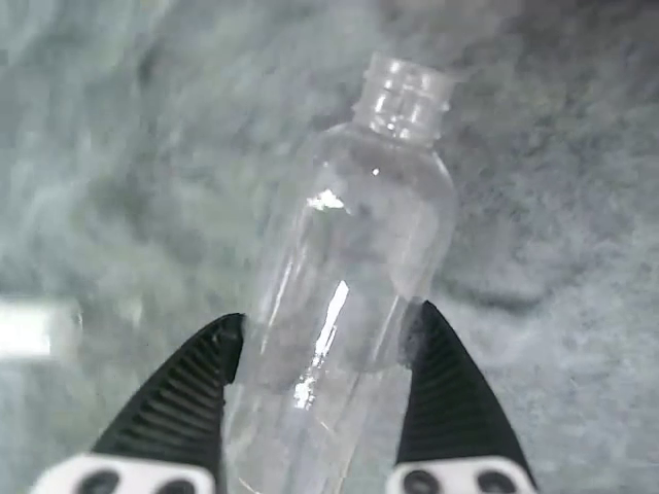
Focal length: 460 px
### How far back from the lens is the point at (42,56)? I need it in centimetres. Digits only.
11.8

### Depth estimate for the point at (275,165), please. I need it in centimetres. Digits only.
12.8

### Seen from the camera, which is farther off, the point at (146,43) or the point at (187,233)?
point at (187,233)

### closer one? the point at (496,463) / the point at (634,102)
point at (496,463)

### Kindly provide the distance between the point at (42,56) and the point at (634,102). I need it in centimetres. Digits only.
15.1

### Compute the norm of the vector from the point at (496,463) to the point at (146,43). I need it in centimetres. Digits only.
12.2

